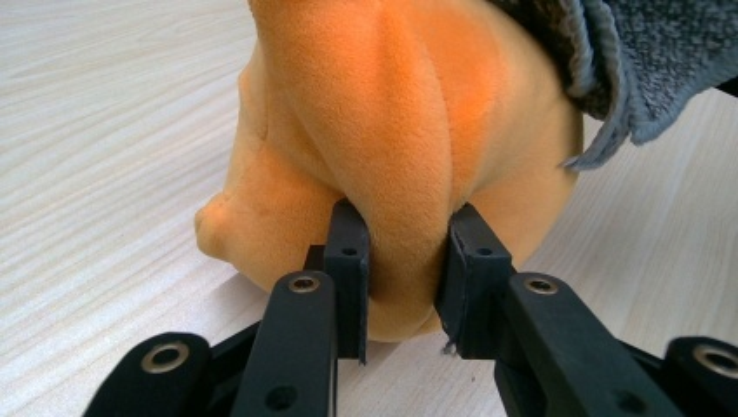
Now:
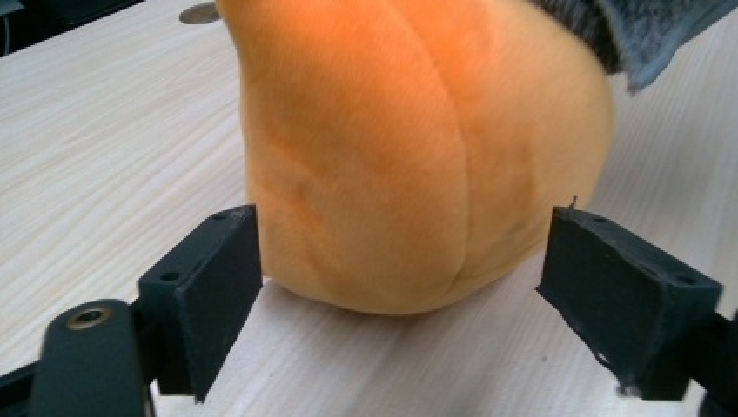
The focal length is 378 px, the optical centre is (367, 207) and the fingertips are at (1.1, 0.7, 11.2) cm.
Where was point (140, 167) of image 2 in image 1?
[96, 121]
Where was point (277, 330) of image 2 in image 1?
[219, 317]
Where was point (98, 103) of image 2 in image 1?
[57, 41]
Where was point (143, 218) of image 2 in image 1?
[92, 176]
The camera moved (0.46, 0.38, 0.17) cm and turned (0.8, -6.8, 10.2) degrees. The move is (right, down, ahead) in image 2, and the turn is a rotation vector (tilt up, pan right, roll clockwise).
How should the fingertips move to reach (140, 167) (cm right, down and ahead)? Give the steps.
Same point in image 1: (96, 121)
Lens distortion: small
Corrected for the turn = (96, 121) rotated by (-0.8, 6.8, -10.2) degrees = (150, 174)
Shift in x = 150 - 140 = 10 px
Pixels from centre = 150 - 367 = -217 px
Depth = (focal length * move right - pixels from centre * move ahead) / shift = (378 * 0.46 - (-217) * 0.17) / 10 = (173.88 - (-36.89)) / 10 = 210.77 / 10 = 21.1 cm
Right of the camera = (x - centre x) * depth / focal length = (140 - 367) * 21.1 / 378 = -12.7 cm
Down from the camera = (y - centre y) * depth / focal length = (167 - 207) * 21.1 / 378 = -2.2 cm
From the fingertips = (right, down, depth) - fingertips = (-12.7, -2.2, 21.1) - (1.1, 0.7, 11.2) = (-13.8, -2.9, 9.9) cm
Would the fingertips close on that exact spot? no
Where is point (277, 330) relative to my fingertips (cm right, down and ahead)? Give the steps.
Same point in image 1: (219, 317)
Lens distortion: small
Corrected for the turn = (219, 317) rotated by (-0.8, 6.8, -10.2) degrees = (289, 339)
Shift in x = 289 - 277 = 12 px
Pixels from centre = 289 - 367 = -78 px
Depth = (focal length * move right - pixels from centre * move ahead) / shift = (378 * 0.46 - (-78) * 0.17) / 12 = (173.88 - (-13.26)) / 12 = 187.14 / 12 = 15.6 cm
Right of the camera = (x - centre x) * depth / focal length = (277 - 367) * 15.6 / 378 = -3.7 cm
Down from the camera = (y - centre y) * depth / focal length = (330 - 207) * 15.6 / 378 = 5.1 cm
From the fingertips = (right, down, depth) - fingertips = (-3.7, 5.1, 15.6) - (1.1, 0.7, 11.2) = (-4.8, 4.4, 4.4) cm
Would the fingertips close on that exact spot? no
